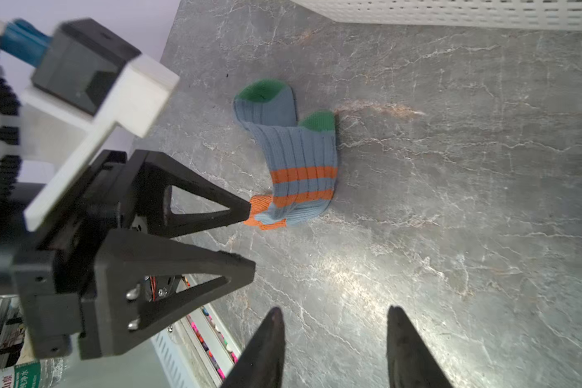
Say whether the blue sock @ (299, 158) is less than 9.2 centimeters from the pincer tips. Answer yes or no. No.
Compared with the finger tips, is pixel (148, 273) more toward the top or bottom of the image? Top.
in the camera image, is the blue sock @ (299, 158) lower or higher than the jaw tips Higher.
